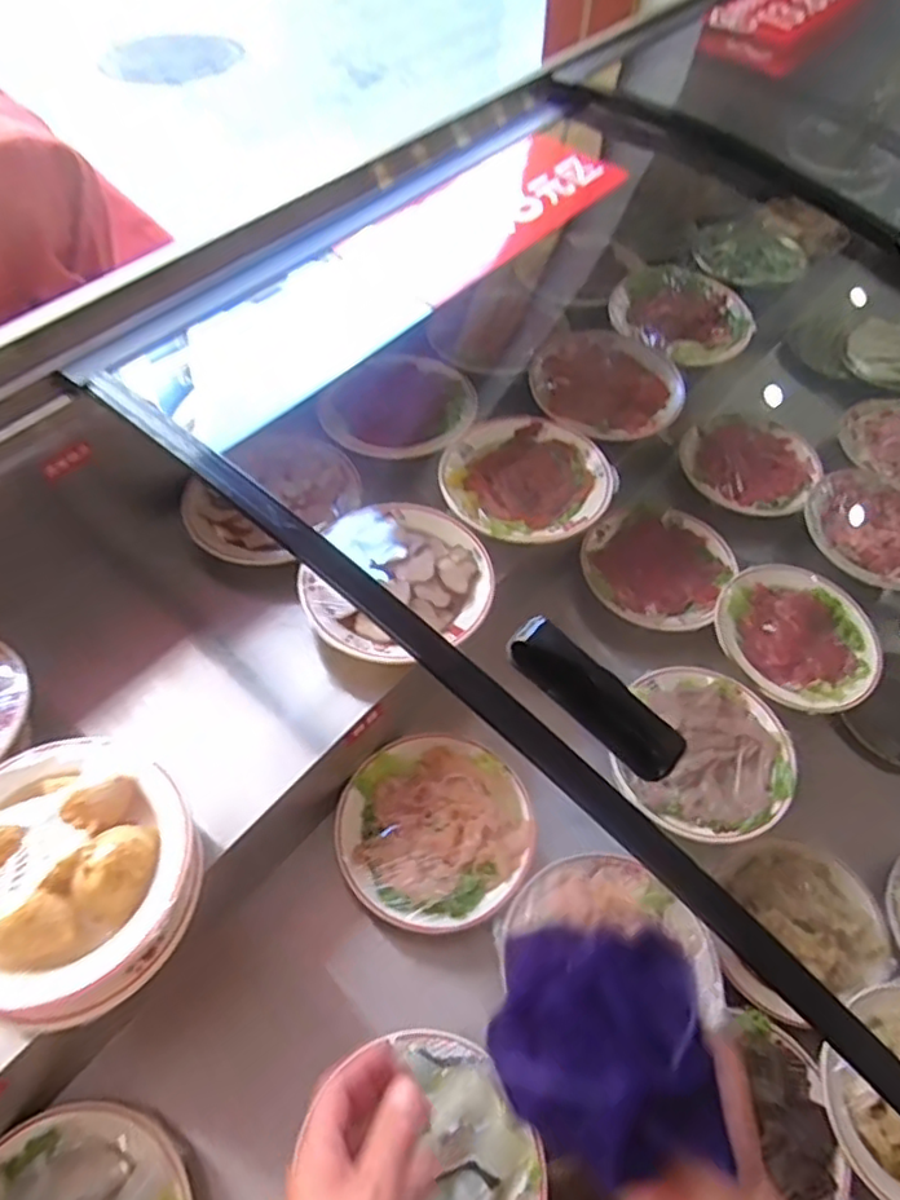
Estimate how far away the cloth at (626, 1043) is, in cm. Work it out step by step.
Edge pixels: (611, 928), (611, 1192)
Real span ≈ 12.8 cm
Span in pixels = 1192 - 928 = 264 px
Focal length ≈ 750 px
Depth = focal length · real span / span in pixels = 750 · 12.8 / 264 = 36.4 cm
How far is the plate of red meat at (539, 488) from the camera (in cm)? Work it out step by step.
Edge pixels: (437, 479), (618, 479)
Real span ≈ 16.6 cm
Span in pixels = 618 - 437 = 181 px
Depth = focal length · real span / span in pixels = 750 · 16.6 / 181 = 68.8 cm
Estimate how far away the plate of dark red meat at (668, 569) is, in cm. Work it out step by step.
Edge pixels: (581, 569), (739, 569)
Real span ≈ 16.0 cm
Span in pixels = 739 - 581 = 158 px
Depth = focal length · real span / span in pixels = 750 · 16.0 / 158 = 75.9 cm
